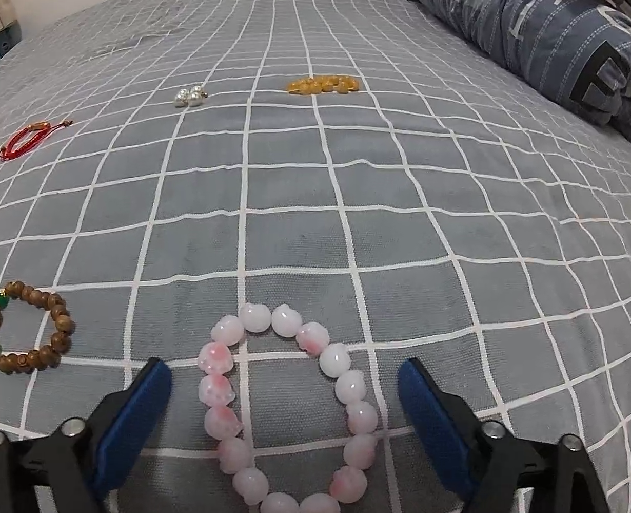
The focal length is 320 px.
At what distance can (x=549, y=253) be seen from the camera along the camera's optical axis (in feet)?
0.512

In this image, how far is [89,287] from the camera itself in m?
0.118

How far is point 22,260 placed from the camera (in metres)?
0.121

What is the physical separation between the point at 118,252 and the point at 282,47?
1.143 ft

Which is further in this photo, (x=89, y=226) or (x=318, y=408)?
(x=89, y=226)

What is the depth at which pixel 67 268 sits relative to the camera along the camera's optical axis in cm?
12.3

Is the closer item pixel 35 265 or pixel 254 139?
pixel 35 265

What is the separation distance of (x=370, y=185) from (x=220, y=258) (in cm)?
9.0

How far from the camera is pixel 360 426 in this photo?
9.3 centimetres

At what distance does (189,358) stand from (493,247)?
156mm

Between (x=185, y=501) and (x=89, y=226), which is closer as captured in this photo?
(x=185, y=501)

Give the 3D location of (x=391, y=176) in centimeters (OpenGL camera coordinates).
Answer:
(4.5, 4.7, -17.7)

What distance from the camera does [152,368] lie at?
0.296 ft

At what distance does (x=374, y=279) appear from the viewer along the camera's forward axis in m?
0.134

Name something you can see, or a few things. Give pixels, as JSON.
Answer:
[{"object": "pink-and-white bead bracelet", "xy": [223, 388]}]

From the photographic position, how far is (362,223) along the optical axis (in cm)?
15.3

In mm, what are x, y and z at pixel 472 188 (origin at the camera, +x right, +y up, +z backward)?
(100, 44, -180)
